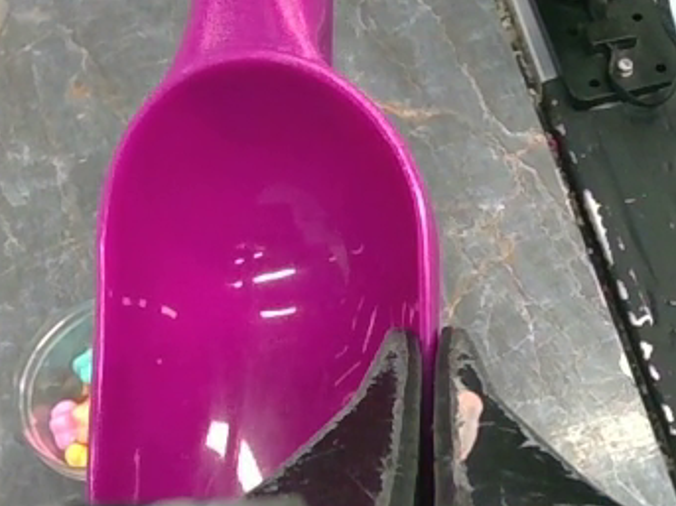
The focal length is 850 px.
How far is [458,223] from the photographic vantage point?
46.0 cm

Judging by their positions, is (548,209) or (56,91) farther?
(56,91)

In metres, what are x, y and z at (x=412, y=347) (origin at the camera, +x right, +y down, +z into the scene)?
(0.012, 0.014, 0.130)

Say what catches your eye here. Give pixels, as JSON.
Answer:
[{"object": "small clear round jar", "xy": [44, 400]}]

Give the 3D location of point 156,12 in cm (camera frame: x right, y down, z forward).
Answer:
(-11.6, -15.6, 56.8)

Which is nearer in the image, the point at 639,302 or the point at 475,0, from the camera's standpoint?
the point at 639,302

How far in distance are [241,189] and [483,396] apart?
0.075 metres

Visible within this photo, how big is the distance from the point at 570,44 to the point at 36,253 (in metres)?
0.327

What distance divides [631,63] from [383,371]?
0.406m

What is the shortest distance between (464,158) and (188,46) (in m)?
0.343

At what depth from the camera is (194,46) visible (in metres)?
0.149

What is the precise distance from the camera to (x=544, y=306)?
43.0 cm

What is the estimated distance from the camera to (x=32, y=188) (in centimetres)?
52.0

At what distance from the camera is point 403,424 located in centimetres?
9.9

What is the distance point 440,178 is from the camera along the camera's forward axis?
47.5 cm

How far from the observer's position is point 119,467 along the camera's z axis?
0.498ft

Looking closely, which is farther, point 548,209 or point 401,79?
point 401,79

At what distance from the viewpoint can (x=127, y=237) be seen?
15.6 cm
